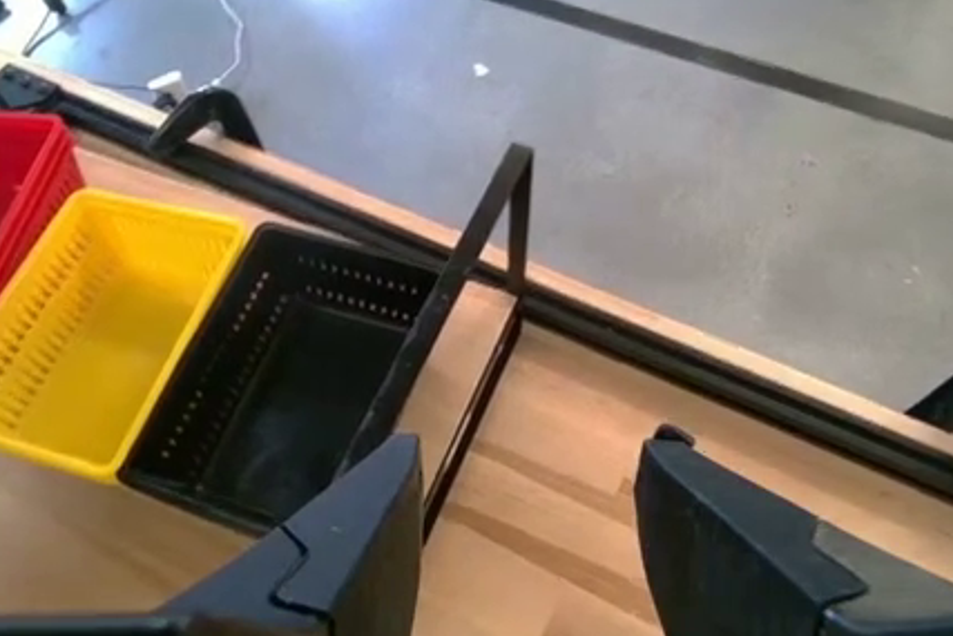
Input: Suppose the black basket at (286, 382) gets nudged to the left in the picture; would it end up more centred?
Output: no
Input: If you read the photo like a line of English text, does the black basket at (286, 382) come after or before the middle?
Output: before
